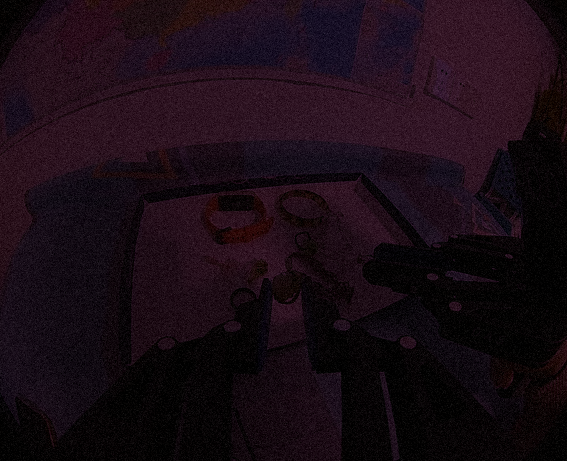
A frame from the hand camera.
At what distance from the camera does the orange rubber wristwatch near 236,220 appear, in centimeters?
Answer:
23.7
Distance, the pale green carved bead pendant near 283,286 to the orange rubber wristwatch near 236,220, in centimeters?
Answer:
13.1
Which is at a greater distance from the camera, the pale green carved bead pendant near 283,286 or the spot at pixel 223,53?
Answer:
spot at pixel 223,53
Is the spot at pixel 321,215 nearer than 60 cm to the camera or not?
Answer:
yes
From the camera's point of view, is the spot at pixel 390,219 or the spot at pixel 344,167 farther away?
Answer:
spot at pixel 344,167
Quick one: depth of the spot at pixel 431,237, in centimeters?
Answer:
26.3
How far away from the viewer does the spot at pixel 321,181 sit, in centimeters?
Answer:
28.5
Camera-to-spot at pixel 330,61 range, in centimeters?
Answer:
24.3
